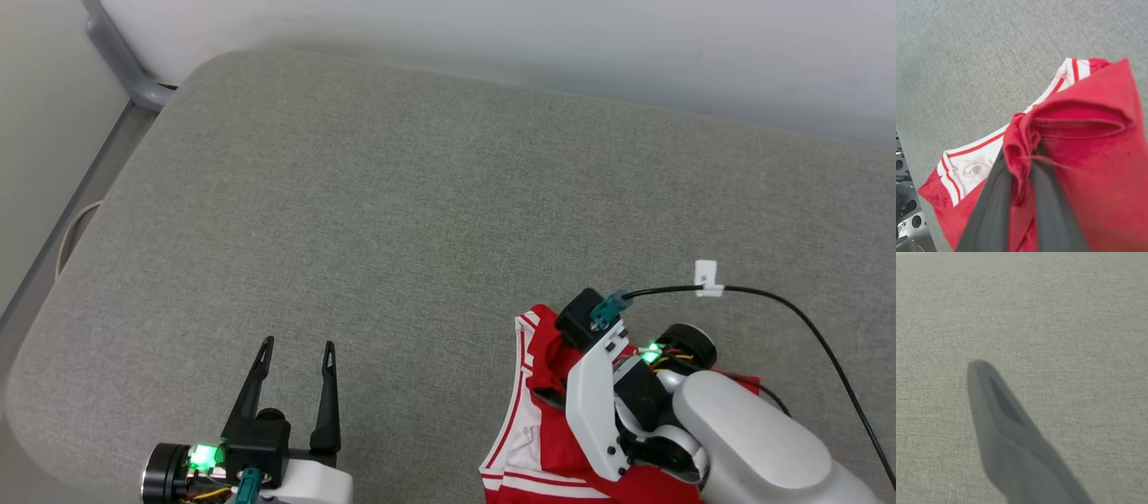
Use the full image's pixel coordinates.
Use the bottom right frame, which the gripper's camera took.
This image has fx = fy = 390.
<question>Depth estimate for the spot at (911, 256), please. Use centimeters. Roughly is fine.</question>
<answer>46 centimeters</answer>
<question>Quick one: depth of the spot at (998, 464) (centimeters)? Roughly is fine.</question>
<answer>8 centimeters</answer>
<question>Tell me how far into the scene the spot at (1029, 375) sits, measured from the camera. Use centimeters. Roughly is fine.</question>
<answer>27 centimeters</answer>
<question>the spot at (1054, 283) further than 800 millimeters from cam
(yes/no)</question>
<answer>no</answer>
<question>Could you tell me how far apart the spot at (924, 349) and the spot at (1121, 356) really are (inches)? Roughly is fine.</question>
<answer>5 inches</answer>
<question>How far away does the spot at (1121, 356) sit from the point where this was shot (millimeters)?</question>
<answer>286 millimeters</answer>
